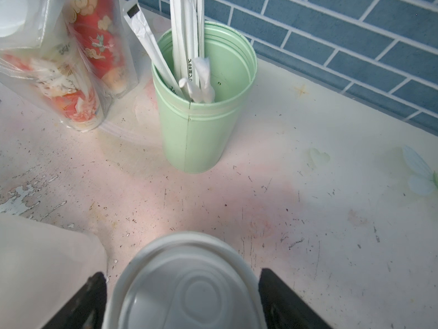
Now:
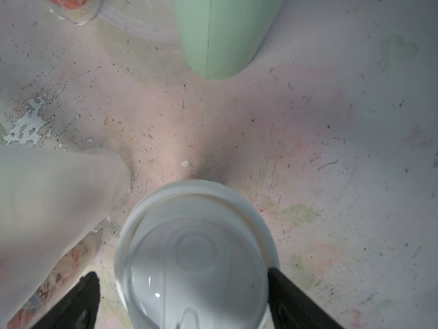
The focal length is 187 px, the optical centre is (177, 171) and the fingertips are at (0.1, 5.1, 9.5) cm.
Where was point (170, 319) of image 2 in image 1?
out of view
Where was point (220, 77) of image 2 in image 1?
[195, 171]
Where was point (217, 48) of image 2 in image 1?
[193, 150]
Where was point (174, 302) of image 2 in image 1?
out of view
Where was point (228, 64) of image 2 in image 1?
[201, 162]
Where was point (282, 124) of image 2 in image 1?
[250, 208]
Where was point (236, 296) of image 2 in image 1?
out of view
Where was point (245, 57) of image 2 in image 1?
[214, 158]
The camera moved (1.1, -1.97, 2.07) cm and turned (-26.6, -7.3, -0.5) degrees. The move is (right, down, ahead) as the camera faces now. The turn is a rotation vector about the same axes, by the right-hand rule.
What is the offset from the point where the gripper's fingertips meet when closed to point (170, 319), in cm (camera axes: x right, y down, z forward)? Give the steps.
Same point in image 1: out of view, so can't triangulate
Estimated depth ≈ 8.5 cm
Right of the camera ≈ -0.4 cm
Down from the camera ≈ 6.2 cm
Offset = (right, down, depth) - fingertips = (-0.4, 6.2, 8.5) - (0.1, 5.1, 9.5) = (-0.5, 1.1, -1.0) cm
Would the fingertips close on that exact spot? yes
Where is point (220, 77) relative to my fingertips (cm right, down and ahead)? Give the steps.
Same point in image 1: (195, 171)
Lens distortion: small
Corrected for the turn = (195, 171) rotated by (26.6, 7.3, 0.5) degrees = (224, 76)
Disparity in x = 224 - 220 = 4 px, too small to triangulate
Estimated depth ≈ 24.8 cm
Right of the camera ≈ 5.7 cm
Down from the camera ≈ -11.6 cm
Offset = (right, down, depth) - fingertips = (5.7, -11.6, 24.8) - (0.1, 5.1, 9.5) = (5.6, -16.7, 15.3) cm
Would the fingertips close on that exact spot? no
